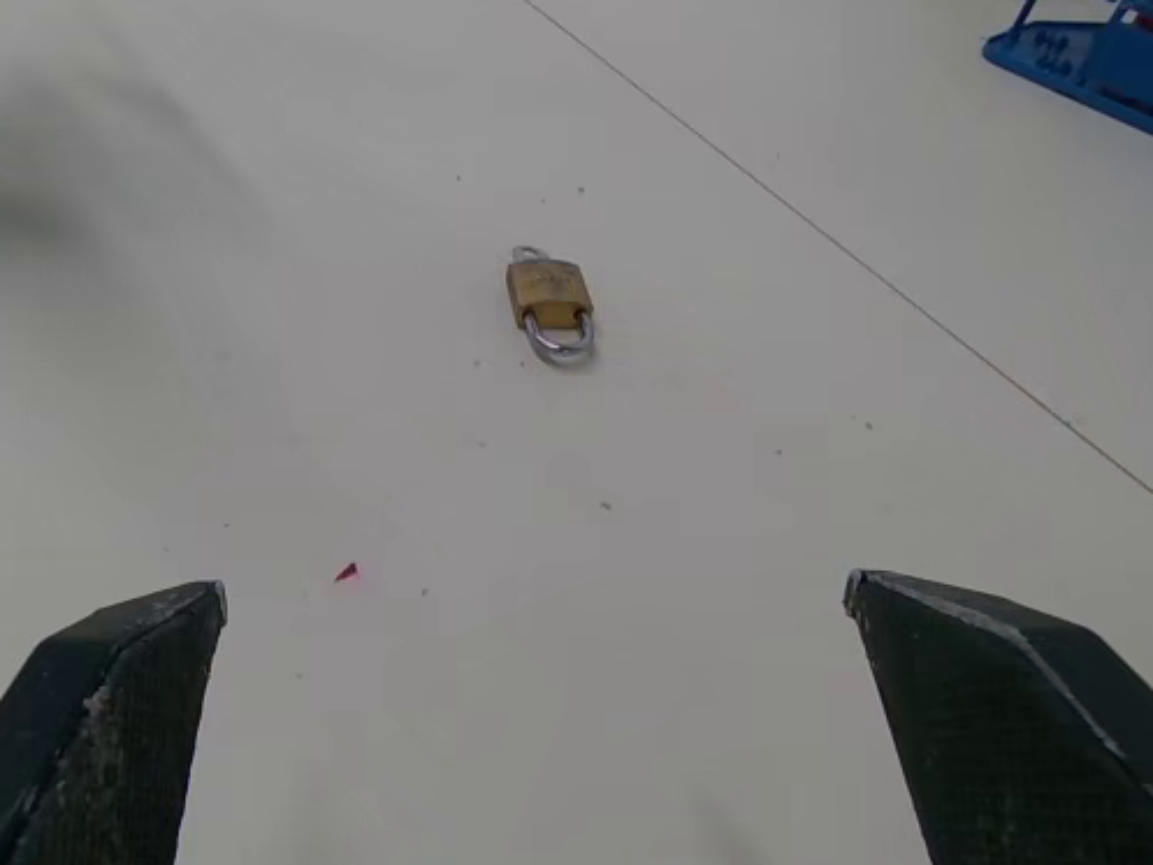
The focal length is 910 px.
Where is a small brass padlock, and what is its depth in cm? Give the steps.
Location: (546, 293)
Edges: (513, 306), (592, 306)
Apparent span = 592 − 513 = 79 px
True span ≈ 2.5 cm
Depth = focal length × true span ÷ apparent span = 910 × 2.5 ÷ 79 = 28.8 cm
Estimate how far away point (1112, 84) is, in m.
0.482
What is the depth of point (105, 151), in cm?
32.3
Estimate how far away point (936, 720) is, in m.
0.086
